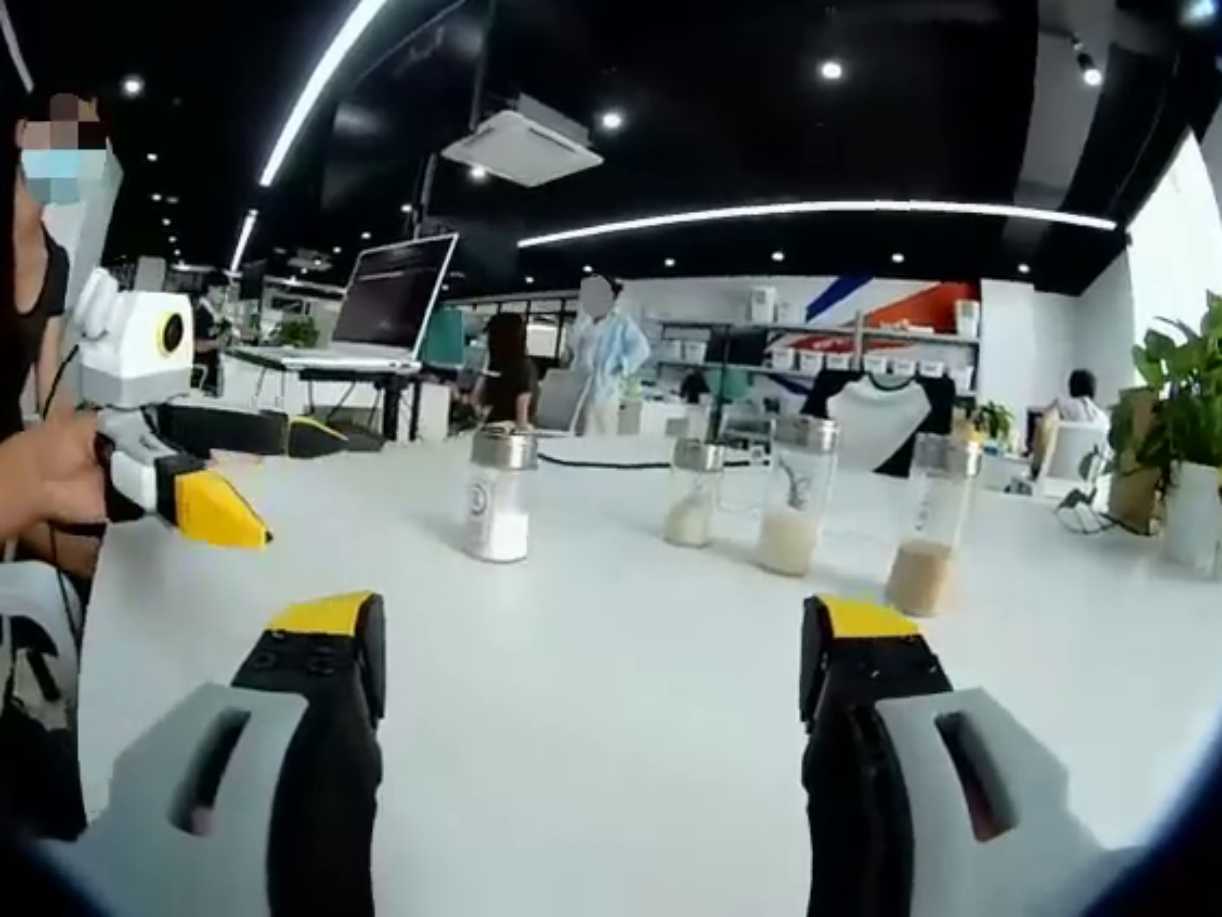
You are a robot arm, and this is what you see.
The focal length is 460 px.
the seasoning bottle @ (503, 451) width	3.7 centimeters
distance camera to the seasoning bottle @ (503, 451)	28.5 centimeters
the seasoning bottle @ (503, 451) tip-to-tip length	9.1 centimeters
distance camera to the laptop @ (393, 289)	80.3 centimeters
